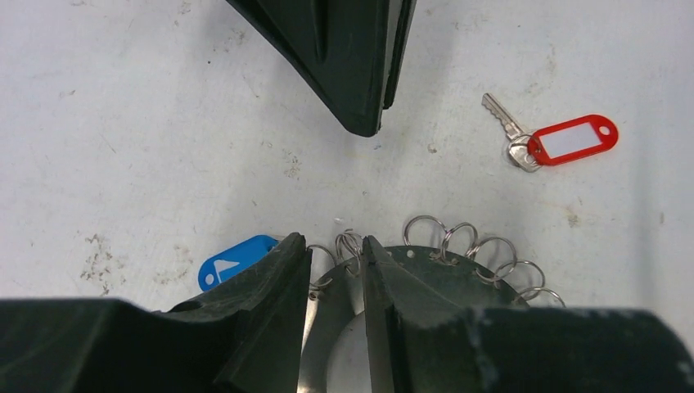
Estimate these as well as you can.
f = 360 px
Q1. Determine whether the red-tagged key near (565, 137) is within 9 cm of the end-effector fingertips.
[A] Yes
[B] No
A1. [B]

